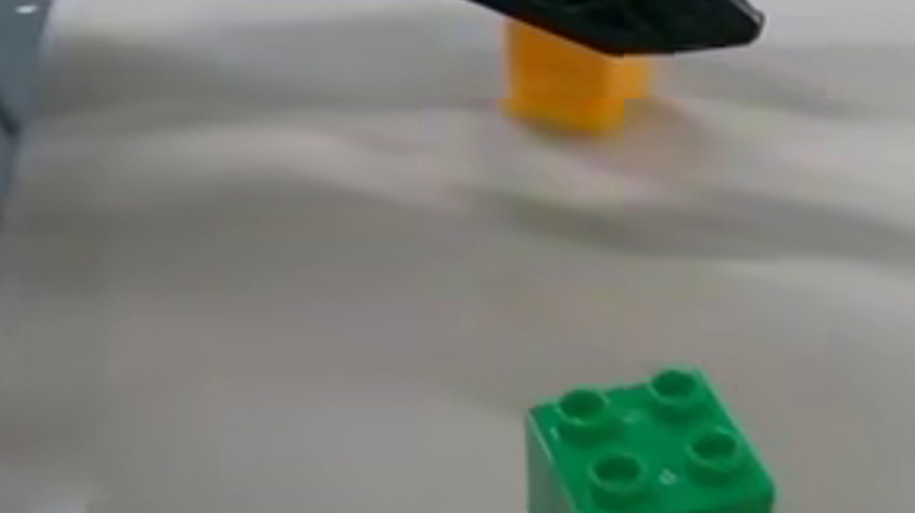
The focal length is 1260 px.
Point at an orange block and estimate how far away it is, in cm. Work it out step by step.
Position in the image: (577, 77)
Edges: (507, 69), (629, 104)
Size in the image = sqrt((629 - 507)^2 + (104 - 69)^2) = 127 px
Actual size ≈ 3.3 cm
Depth = focal length * actual size / size in the image = 1260 * 3.3 / 127 = 32.7 cm
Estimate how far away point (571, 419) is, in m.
0.188
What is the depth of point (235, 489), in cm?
23.0
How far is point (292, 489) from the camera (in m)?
0.230
